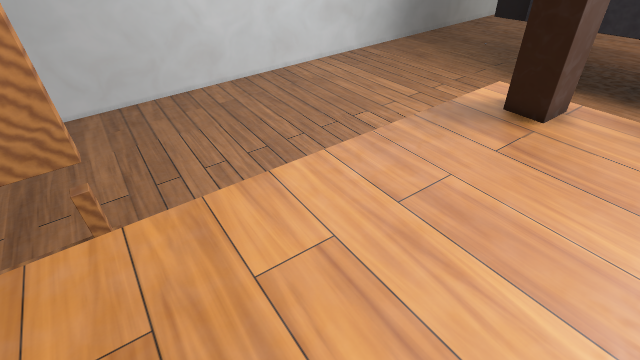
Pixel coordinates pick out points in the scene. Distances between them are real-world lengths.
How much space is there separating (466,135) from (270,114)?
2.114m

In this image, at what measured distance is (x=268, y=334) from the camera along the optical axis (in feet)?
1.200

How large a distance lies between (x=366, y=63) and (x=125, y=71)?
2170 millimetres

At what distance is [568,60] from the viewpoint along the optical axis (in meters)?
0.638

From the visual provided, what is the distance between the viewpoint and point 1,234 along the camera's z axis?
169.0 centimetres

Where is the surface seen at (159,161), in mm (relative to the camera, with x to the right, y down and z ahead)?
(-998, -115, 2171)

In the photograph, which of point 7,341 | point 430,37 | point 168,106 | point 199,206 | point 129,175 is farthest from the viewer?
point 430,37

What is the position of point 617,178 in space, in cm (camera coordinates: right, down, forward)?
(46.9, -0.2, 55.0)

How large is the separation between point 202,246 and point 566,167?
590 mm

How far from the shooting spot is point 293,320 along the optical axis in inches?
14.86

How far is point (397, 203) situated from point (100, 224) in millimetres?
743

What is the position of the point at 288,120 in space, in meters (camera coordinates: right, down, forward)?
(-0.230, -0.435, 2.550)

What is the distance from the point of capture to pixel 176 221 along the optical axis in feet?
1.699

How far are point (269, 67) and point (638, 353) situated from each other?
3476mm

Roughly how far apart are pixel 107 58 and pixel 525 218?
10.079ft

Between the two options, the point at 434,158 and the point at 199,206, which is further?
the point at 434,158

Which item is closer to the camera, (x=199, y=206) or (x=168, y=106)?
(x=199, y=206)

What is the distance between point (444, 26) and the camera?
15.010 ft

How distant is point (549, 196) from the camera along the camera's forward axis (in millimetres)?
523

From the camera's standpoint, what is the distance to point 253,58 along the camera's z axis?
332.7cm

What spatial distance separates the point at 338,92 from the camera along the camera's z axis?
293.6 cm

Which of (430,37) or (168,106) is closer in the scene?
(168,106)

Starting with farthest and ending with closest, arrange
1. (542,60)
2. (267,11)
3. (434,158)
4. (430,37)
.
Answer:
(430,37) > (267,11) > (542,60) > (434,158)
